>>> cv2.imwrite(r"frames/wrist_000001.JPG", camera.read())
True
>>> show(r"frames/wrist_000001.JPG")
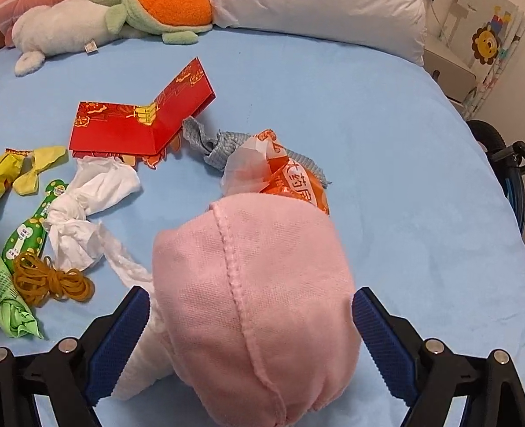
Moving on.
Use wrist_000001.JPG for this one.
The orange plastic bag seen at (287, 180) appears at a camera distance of 18 centimeters.
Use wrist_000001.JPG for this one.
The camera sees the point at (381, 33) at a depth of 43 centimeters.
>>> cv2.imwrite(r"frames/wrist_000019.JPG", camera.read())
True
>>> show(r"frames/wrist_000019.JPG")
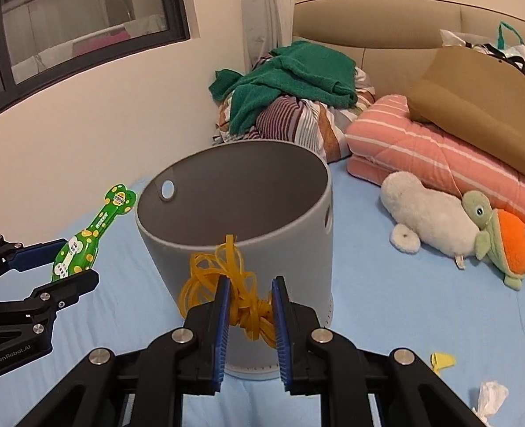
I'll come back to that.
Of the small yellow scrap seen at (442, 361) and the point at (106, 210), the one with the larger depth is the small yellow scrap seen at (442, 361).
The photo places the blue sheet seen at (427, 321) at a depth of 40 centimeters.
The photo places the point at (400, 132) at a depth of 62 centimeters.
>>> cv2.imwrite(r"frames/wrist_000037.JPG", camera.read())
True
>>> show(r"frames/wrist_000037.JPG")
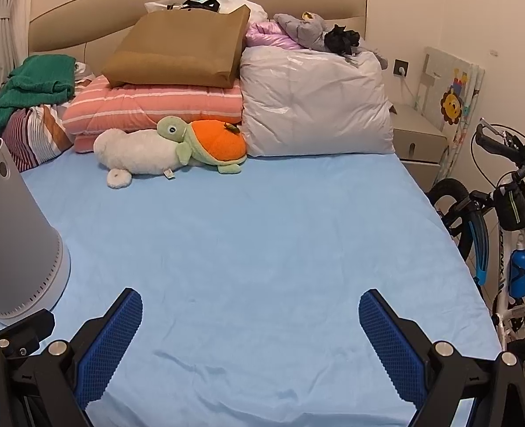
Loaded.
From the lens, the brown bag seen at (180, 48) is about 66 centimeters away.
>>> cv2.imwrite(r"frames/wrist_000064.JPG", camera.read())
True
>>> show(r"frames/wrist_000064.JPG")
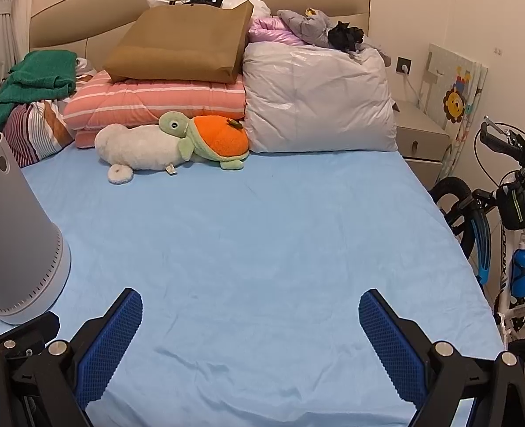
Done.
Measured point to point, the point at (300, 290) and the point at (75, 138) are 87 centimeters apart.
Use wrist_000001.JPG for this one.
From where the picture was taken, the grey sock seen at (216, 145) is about 22 centimeters away.
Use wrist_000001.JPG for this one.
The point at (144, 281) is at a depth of 16 centimeters.
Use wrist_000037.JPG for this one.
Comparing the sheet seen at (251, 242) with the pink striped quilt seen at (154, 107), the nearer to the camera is the sheet.
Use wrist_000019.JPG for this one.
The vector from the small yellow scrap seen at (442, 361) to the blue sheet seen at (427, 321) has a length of 9 centimeters.
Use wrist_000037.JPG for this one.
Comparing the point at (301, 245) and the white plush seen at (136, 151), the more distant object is the white plush seen at (136, 151).
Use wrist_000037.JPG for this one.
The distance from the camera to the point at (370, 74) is 68 centimeters.
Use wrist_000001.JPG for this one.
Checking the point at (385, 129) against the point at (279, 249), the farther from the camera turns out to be the point at (385, 129).
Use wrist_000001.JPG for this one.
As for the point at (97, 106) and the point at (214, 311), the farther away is the point at (97, 106).
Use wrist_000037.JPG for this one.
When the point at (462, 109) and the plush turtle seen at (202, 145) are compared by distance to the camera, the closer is the plush turtle seen at (202, 145).
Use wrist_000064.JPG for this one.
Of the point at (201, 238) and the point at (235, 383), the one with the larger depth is the point at (201, 238).
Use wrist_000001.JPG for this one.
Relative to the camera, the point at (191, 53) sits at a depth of 35 centimeters.
